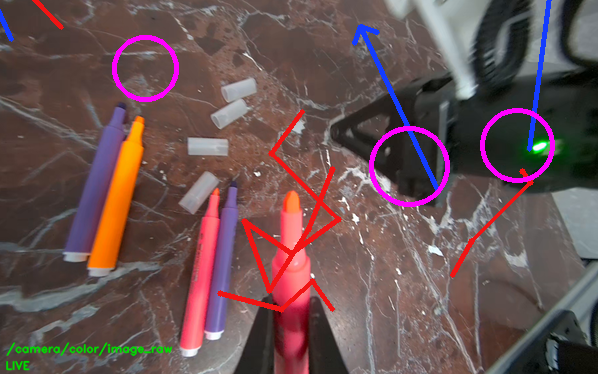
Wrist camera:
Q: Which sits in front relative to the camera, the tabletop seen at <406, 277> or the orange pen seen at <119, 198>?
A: the orange pen
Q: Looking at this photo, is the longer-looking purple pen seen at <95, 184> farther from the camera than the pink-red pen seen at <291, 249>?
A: yes
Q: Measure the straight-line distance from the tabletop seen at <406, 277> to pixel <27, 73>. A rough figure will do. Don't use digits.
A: forty-two centimetres
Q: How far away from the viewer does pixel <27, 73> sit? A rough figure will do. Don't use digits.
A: seventeen centimetres
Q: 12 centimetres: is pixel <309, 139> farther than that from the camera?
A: yes
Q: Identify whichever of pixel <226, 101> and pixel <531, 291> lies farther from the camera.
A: pixel <531, 291>
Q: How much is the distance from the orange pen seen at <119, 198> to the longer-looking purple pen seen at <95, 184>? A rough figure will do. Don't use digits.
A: two centimetres
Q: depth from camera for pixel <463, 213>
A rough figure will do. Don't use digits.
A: thirty-six centimetres
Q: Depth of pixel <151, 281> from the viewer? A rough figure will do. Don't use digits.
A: eighteen centimetres
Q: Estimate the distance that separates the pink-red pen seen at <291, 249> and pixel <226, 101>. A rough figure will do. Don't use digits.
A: twenty-one centimetres
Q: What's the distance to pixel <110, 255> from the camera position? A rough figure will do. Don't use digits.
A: sixteen centimetres
